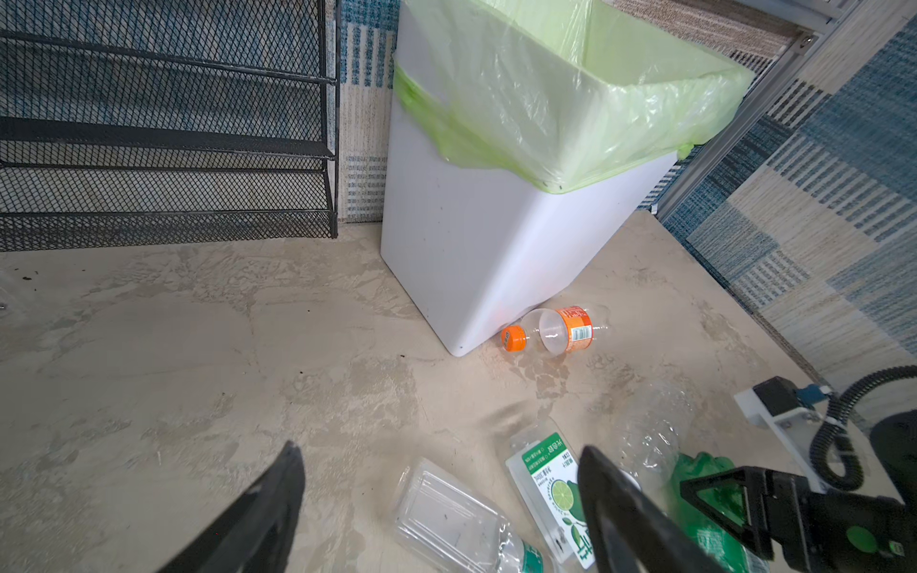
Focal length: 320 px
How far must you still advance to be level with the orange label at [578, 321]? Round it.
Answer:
29 centimetres.
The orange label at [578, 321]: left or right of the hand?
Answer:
Right.
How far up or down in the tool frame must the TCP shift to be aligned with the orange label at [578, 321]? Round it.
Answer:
Down 15 centimetres.
